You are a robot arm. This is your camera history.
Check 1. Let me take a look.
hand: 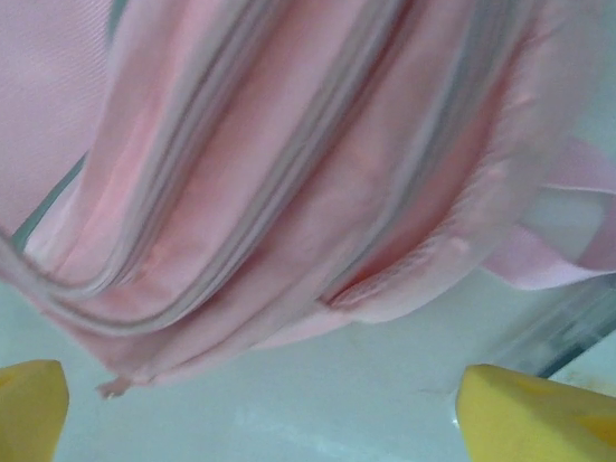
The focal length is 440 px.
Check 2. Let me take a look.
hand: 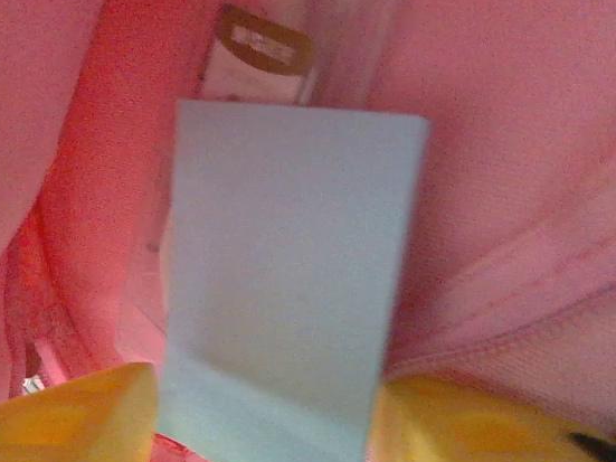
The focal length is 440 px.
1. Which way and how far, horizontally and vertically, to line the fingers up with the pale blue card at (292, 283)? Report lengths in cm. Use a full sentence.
For a straight-on approach to the pale blue card at (292, 283), shift the end effector 0.5 cm to the right and 2.6 cm up.
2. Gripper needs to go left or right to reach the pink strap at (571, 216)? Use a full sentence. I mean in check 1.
To line up with the pink strap at (571, 216), the gripper must shift right.
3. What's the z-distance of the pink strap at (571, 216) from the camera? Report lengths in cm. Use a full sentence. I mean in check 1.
From where the picture was taken, the pink strap at (571, 216) is about 17.2 cm away.
